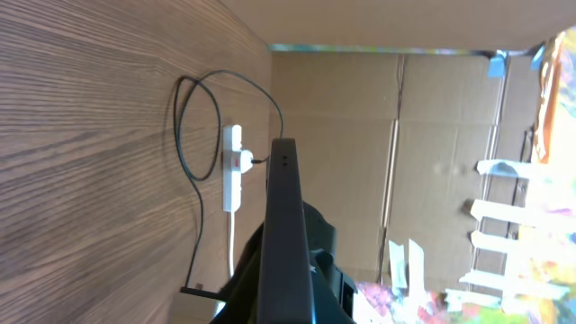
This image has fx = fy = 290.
depth excess of the point at (350, 91) over the point at (182, 283): 45.0 centimetres
the point at (157, 270) distance to camera: 46.1 centimetres
the point at (34, 90) depth (from camera): 25.8 centimetres
depth to the point at (238, 190): 72.9 centimetres
depth reading for the point at (133, 47): 37.3 centimetres
the point at (238, 190) → the point at (182, 283) length: 25.5 centimetres
